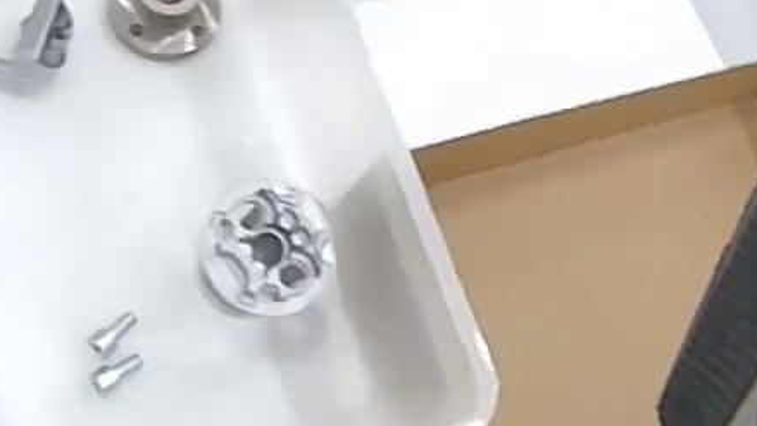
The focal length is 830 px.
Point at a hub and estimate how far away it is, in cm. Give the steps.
Location: (159, 0)
Endpoints: (106, 7), (219, 7)
Apparent size = 219 - 106 = 113 px
Real size ≈ 5.5 cm
Depth = focal length * real size / apparent size = 830 * 5.5 / 113 = 40.4 cm
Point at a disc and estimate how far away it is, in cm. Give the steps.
Location: (262, 249)
Endpoints: (200, 251), (333, 251)
Apparent size = 333 - 200 = 133 px
Real size ≈ 6.3 cm
Depth = focal length * real size / apparent size = 830 * 6.3 / 133 = 39.3 cm
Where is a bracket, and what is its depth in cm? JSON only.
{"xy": [45, 30], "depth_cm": 38.0}
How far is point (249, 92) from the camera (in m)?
0.421
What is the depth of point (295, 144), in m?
0.418
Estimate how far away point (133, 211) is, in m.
0.385
